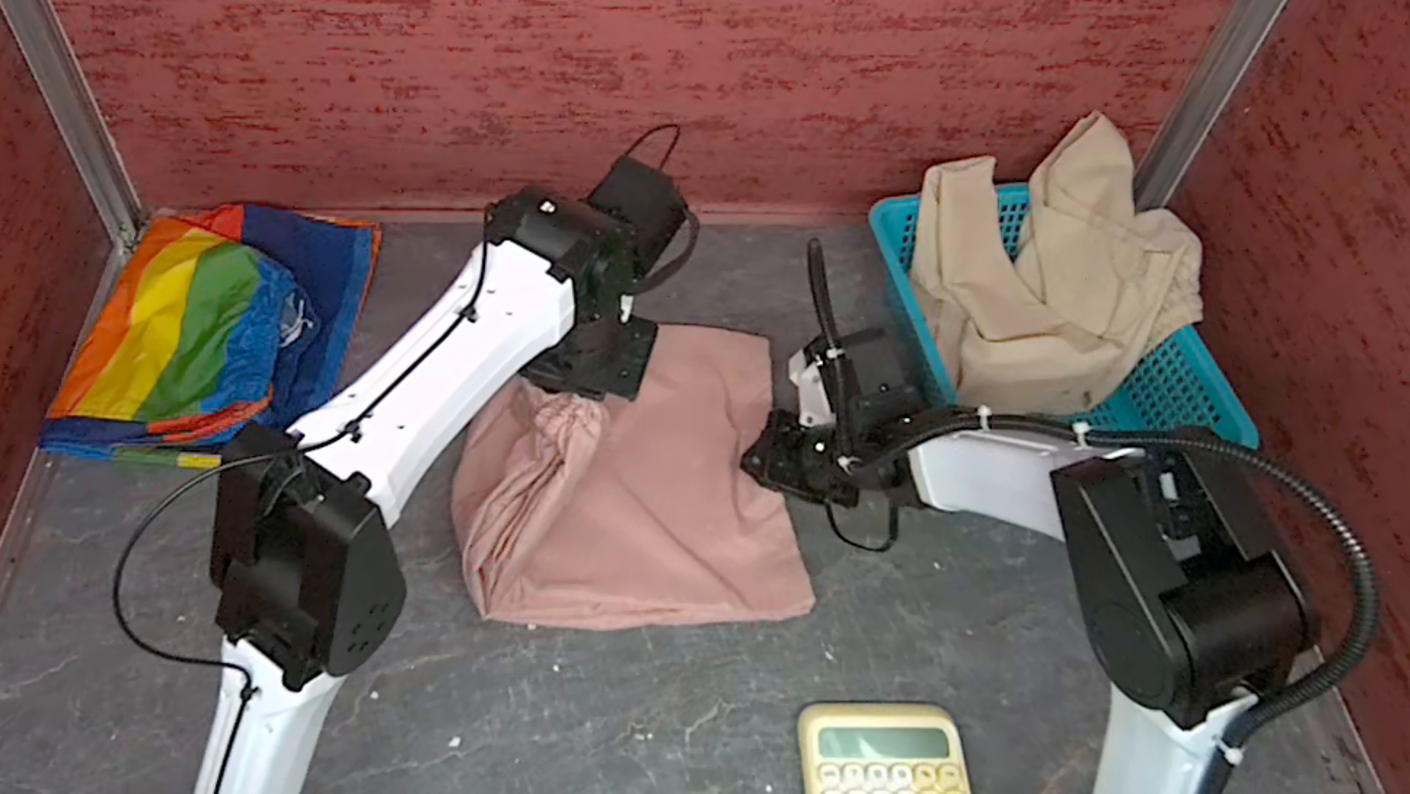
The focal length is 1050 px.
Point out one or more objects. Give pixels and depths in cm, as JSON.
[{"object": "cream yellow calculator", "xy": [887, 788], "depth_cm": 81.6}]
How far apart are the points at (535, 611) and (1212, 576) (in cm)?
54.4
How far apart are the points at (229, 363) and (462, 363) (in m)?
0.564
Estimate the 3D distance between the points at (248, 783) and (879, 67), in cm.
89.9
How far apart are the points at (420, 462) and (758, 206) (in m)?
0.801
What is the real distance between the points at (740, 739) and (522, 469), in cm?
28.4
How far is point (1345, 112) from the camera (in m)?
0.952
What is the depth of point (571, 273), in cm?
62.2
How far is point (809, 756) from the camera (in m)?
0.836
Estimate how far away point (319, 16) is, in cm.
107.2
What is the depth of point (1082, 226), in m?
1.116
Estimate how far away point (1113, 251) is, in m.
1.073
